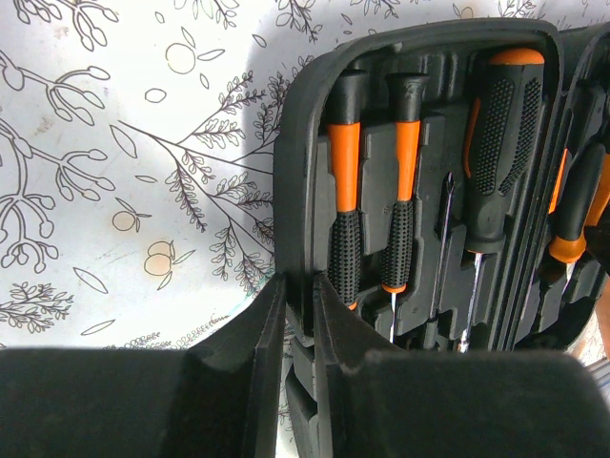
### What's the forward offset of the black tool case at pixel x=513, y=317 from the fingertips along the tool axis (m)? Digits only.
0.033

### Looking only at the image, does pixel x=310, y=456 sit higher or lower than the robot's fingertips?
lower

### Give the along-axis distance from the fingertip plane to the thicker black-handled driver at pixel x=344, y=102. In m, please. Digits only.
0.028

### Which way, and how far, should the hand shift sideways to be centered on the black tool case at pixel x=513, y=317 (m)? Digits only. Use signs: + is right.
+0.142

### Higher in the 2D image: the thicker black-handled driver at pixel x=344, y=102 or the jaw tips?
the thicker black-handled driver at pixel x=344, y=102

